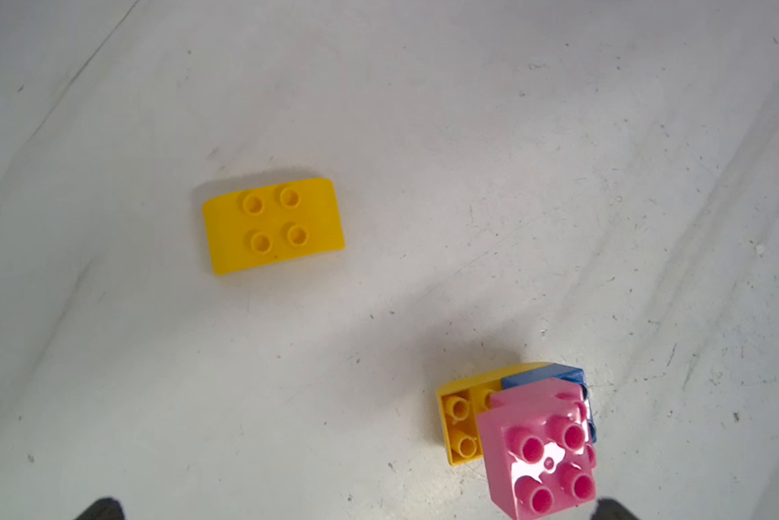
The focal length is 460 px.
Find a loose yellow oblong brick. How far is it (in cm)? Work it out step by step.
Pixel: (273, 225)
Edge pixels: (207, 238), (338, 209)
Size in the image = sqrt((338 - 207)^2 + (238 - 209)^2) = 134 px
Actual size: about 5.9 cm
Depth = focal length * actual size / size in the image = 460 * 5.9 / 134 = 20.3 cm
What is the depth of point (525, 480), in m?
0.155
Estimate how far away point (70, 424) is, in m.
0.194
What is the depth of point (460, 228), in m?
0.235
